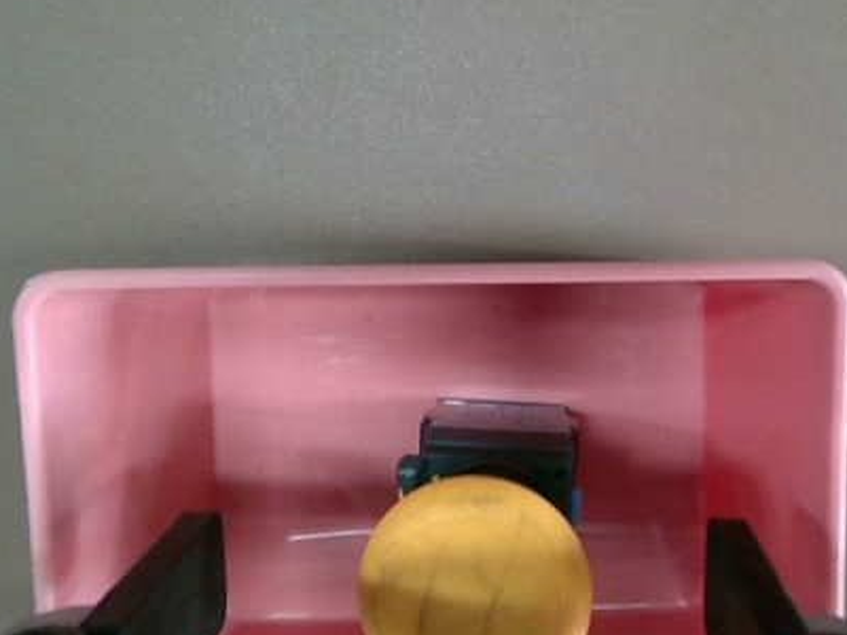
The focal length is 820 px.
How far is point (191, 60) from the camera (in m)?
0.20
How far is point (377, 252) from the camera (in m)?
0.21
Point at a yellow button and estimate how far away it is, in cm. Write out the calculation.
Position in the image: (475, 576)
Opposite edges: (361, 593), (591, 593)
Size in pixels = 591 - 361 = 230 px
Actual size ≈ 3.7 cm
Distance from the camera = focal length × actual size / size in pixels = 820 × 3.7 / 230 = 13.2 cm
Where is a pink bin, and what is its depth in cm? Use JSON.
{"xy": [250, 394], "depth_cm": 20.9}
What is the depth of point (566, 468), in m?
0.16
